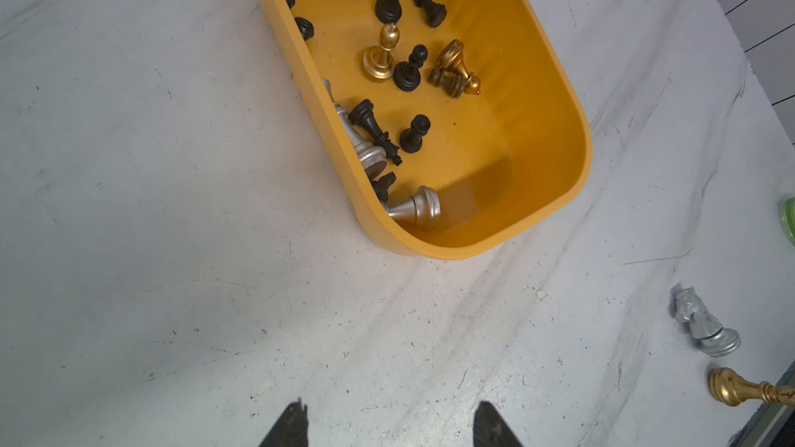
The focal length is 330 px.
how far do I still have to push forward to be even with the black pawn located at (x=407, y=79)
Roughly 7.8 in.

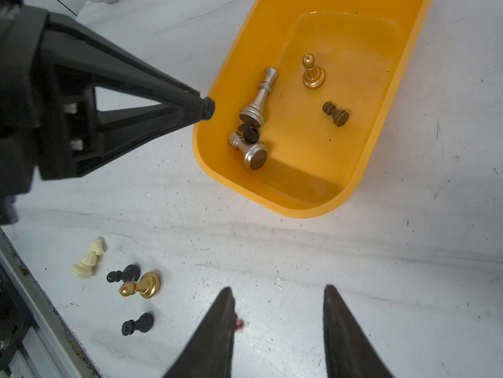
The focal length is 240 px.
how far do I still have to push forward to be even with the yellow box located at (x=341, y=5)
Roughly 10.4 in.

